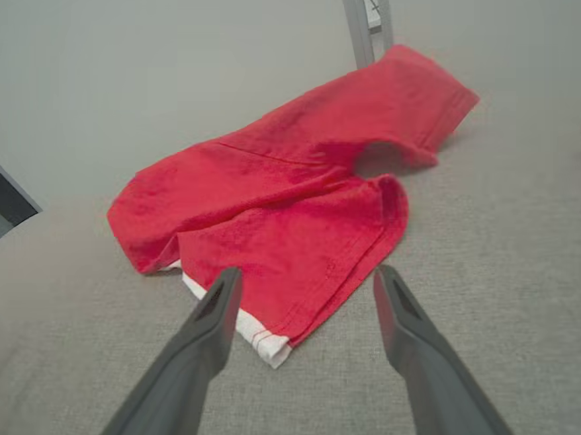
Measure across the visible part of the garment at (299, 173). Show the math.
Actual size: about 25.5 cm
Edge pixels: (192, 291), (412, 50)
Size in pixels = sqrt((412 - 192)^2 + (291 - 50)^2) = 326 px
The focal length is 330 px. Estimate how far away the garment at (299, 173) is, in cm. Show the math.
Distance = focal length * actual size / size in pixels = 330 * 25.5 / 326 = 25.8 cm
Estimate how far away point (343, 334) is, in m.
0.174
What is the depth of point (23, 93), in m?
0.710
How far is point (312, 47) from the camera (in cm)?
59.0
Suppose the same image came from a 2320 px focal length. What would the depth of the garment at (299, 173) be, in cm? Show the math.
Distance = focal length * actual size / size in pixels = 2320 * 25.5 / 326 = 181.5 cm
